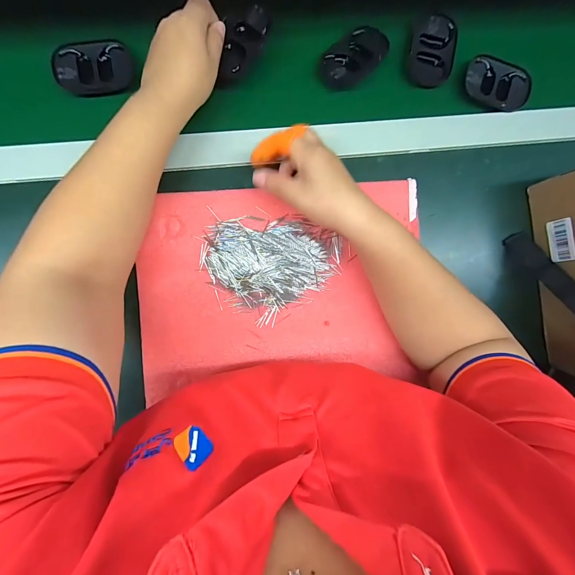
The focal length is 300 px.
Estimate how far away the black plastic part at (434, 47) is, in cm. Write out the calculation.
Edge pixels: (439, 14), (425, 88)
Real span ≈ 9.8 cm
Apparent span = sqrt((439 - 425)^2 + (88 - 14)^2) = 75 px
Distance from the camera = focal length * real span / apparent span = 300 * 9.8 / 75 = 39.2 cm
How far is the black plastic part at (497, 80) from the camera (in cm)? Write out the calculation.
Edge pixels: (465, 72), (529, 96)
Real span ≈ 8.8 cm
Apparent span = sqrt((529 - 465)^2 + (96 - 72)^2) = 68 px
Distance from the camera = focal length * real span / apparent span = 300 * 8.8 / 68 = 38.8 cm
